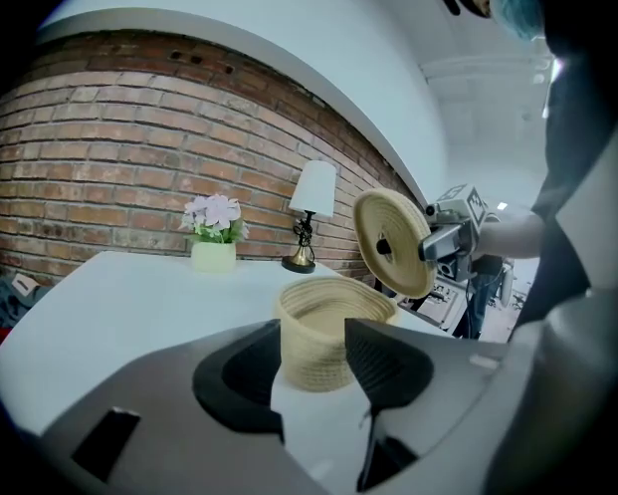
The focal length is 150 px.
Query: camera to the lid near (392,242) distance pls
In millimetres, please. Return JSON.
Result: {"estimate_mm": 230}
Query: hey which is further back, pixel (313,224) or pixel (226,165)
Return JSON.
Result: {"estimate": "pixel (313,224)"}
Query: Pixel (271,153) and pixel (188,264): which of them is farther from the lens? Return JSON.
Result: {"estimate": "pixel (271,153)"}
Query: Which is farther out, pixel (331,152) or pixel (409,285)? Return JSON.
Result: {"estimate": "pixel (331,152)"}
Query: How far away does pixel (271,228) sit from the point where this was shot? In millimetres, please. Return JSON.
Result: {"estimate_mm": 547}
Query: Based on this photo, what's the distance between pixel (226,165) and the lid near (392,242)? In millimetres, please. Return JSON.
Result: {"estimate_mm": 490}
